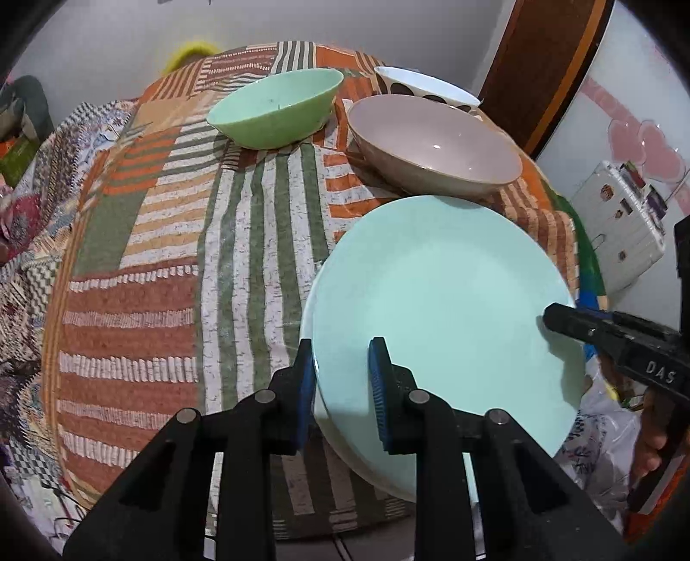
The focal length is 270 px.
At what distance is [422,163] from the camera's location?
0.765 ft

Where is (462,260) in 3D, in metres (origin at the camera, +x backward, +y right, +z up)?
(-0.159, 0.075, 0.012)

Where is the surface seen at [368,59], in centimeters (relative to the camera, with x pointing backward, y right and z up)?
(-57.0, 6.6, 63.2)

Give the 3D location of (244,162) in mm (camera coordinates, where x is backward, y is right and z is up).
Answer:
(-228, -99, 114)

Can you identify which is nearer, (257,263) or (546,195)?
(257,263)

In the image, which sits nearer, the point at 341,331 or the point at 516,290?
the point at 341,331

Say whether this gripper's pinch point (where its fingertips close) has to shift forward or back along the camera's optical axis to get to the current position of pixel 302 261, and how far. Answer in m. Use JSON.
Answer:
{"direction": "forward", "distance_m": 0.041}

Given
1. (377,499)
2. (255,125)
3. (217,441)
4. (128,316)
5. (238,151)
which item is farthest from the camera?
(238,151)

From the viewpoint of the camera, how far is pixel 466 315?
0.484 feet

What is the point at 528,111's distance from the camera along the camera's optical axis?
1.29 m

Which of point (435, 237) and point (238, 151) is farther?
point (238, 151)

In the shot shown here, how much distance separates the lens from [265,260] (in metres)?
0.18

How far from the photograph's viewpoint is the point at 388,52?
1237 millimetres

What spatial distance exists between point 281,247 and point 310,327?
8.0 cm

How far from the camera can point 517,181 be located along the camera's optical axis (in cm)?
25.1

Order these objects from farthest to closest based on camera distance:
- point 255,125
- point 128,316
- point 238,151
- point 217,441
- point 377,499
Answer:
1. point 238,151
2. point 255,125
3. point 128,316
4. point 377,499
5. point 217,441

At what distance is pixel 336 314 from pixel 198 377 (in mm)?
105

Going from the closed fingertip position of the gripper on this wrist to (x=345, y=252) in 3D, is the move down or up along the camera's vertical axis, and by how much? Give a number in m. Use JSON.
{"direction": "up", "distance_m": 0.048}

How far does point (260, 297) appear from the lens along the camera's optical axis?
0.17m

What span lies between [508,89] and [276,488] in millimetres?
2392

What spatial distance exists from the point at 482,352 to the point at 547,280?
0.268 ft

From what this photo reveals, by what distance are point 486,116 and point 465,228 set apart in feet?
1.25

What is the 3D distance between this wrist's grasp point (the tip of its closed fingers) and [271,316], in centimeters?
5.6

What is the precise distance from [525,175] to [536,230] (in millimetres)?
115

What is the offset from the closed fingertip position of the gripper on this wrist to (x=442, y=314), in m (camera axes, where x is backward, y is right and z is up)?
(-0.014, 0.056, 0.014)

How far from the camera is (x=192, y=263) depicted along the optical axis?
0.17 meters

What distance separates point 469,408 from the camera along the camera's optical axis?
0.397ft
